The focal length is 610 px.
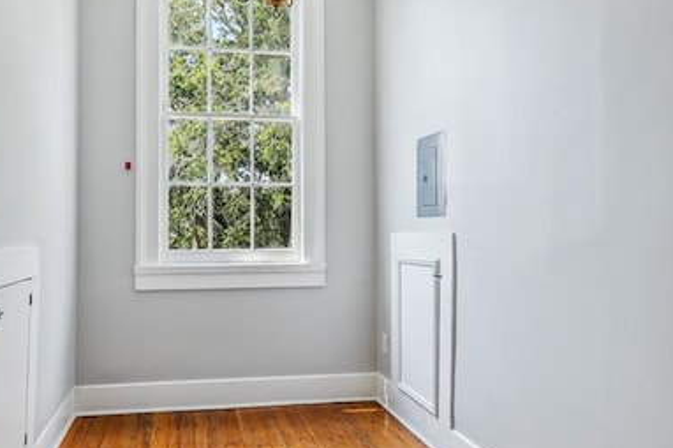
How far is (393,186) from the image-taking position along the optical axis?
3.40 meters

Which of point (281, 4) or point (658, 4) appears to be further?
point (281, 4)

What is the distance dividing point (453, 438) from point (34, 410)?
1713 mm

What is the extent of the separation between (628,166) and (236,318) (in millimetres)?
2320

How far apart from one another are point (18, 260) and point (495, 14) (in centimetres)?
196

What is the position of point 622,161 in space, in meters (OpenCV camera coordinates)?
(0.77, -0.17, 1.73)

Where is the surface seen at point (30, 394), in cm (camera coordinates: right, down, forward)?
(-115, 64, 222)

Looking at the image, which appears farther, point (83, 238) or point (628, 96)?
point (83, 238)

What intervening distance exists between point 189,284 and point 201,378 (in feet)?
1.75

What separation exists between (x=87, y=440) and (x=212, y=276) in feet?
3.48

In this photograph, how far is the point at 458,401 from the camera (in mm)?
2630

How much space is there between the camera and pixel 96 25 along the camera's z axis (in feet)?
10.8

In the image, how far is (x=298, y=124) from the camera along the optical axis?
3.64 m

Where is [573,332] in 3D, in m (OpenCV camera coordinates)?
(0.72, 0.33, 1.94)

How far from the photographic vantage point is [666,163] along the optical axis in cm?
159

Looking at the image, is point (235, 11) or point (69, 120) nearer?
point (69, 120)

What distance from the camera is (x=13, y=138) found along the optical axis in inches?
80.5

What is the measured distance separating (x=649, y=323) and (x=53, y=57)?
98.7 inches

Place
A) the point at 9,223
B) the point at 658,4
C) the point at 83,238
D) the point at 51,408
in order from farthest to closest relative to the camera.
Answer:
the point at 83,238, the point at 51,408, the point at 9,223, the point at 658,4

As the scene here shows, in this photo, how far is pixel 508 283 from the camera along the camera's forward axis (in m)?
2.29

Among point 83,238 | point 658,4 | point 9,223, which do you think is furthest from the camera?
point 83,238

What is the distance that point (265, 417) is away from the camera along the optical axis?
10.8 ft

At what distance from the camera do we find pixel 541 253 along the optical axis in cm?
210
